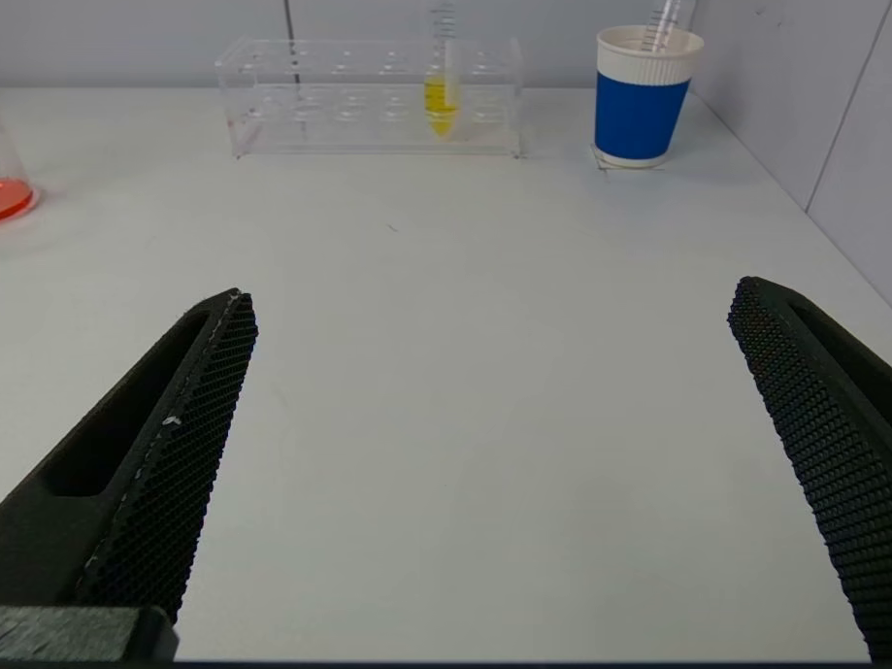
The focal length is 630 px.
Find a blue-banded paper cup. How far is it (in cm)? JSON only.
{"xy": [644, 77], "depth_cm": 45.0}
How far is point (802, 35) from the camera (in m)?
0.45
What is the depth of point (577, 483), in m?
0.26
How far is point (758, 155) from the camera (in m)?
0.52
